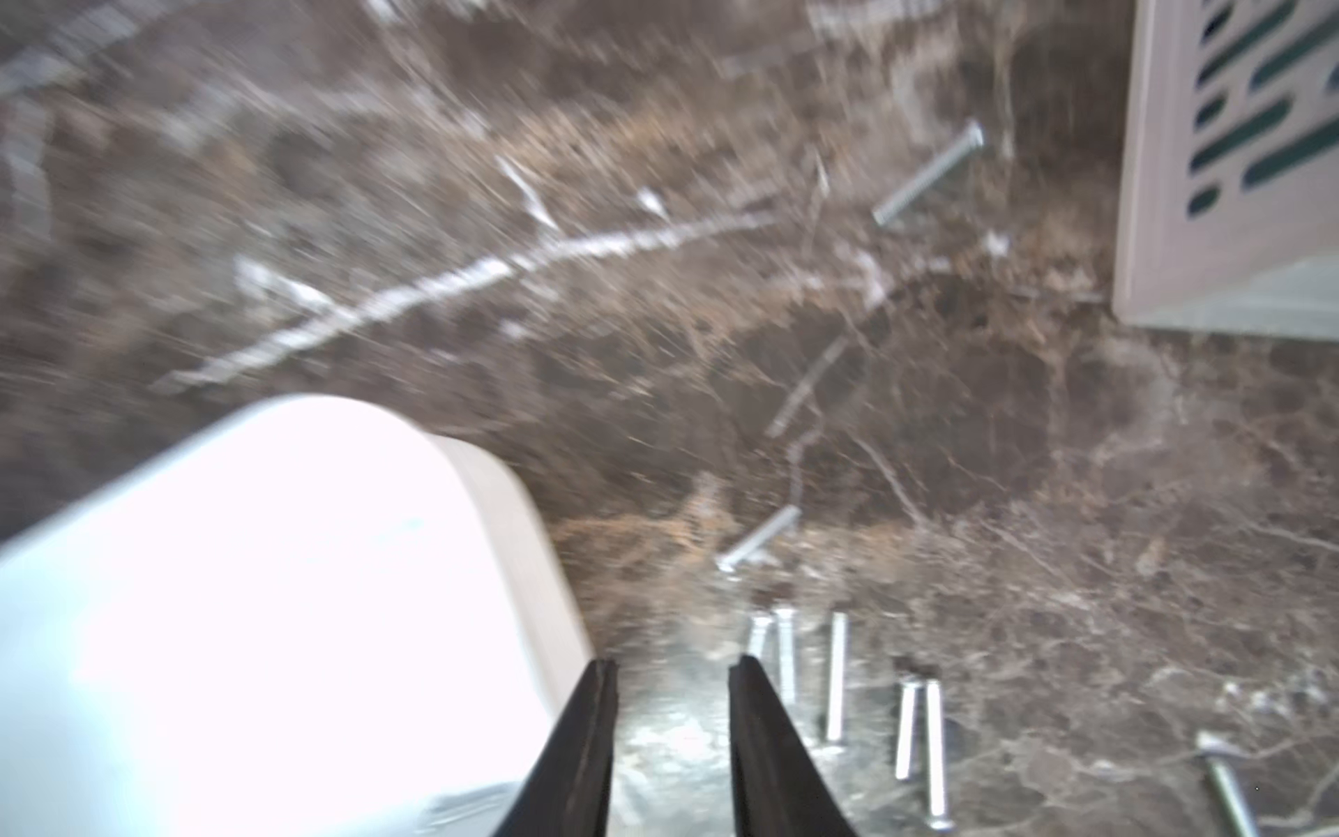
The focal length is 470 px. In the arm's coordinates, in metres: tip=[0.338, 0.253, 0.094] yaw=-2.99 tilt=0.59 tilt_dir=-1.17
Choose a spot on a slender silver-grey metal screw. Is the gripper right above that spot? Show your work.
Slender silver-grey metal screw: at (839, 617)
Spot straight below the gripper: (701, 593)
Error right in the image ≈ 0.048 m
Error up in the image ≈ -0.005 m
Image right, in the arm's axes = (cos(yaw), sin(yaw)) = (cos(-2.99), sin(-2.99)) = (-0.989, -0.151)
Image up, in the arm's axes = (-sin(yaw), cos(yaw)) = (0.151, -0.989)
Move = error right × image right + error up × image up = 0.048 × (-0.989, -0.151) + (-0.005) × (0.151, -0.989) = (-0.048, -0.002) m
Target = tip + move = (0.338, 0.253) + (-0.048, -0.002) = (0.290, 0.251) m
Length of the move = √((-0.048)² + (-0.002)²) = 0.048 m
Lined up (within 0.02 m)? 0.048 ≥ 0.02, so no
